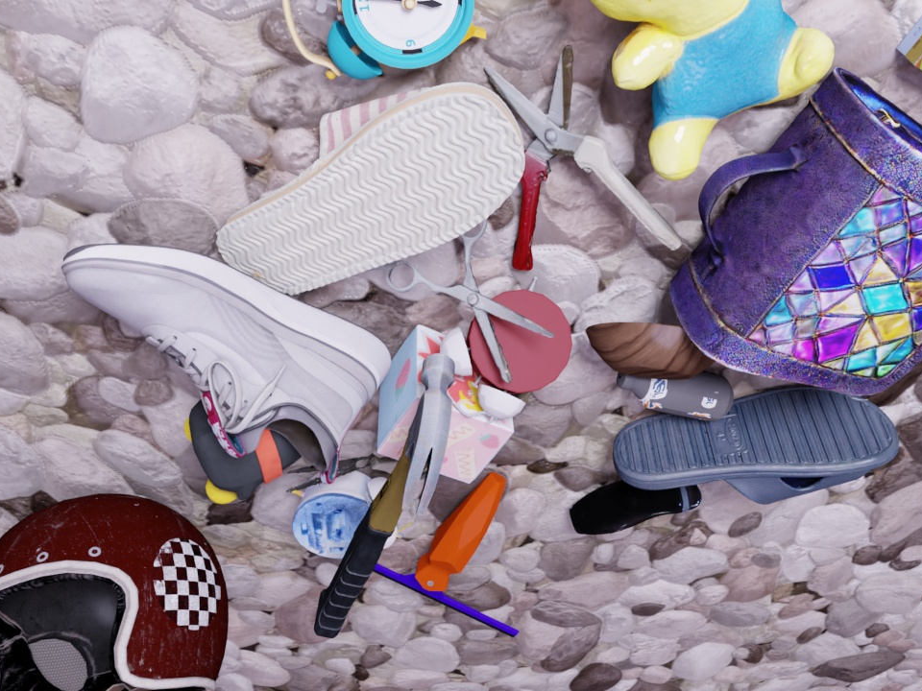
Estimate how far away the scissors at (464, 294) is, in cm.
69.6
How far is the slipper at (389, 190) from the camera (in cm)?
65.1
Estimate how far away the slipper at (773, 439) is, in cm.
85.8
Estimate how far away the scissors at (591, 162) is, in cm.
66.3
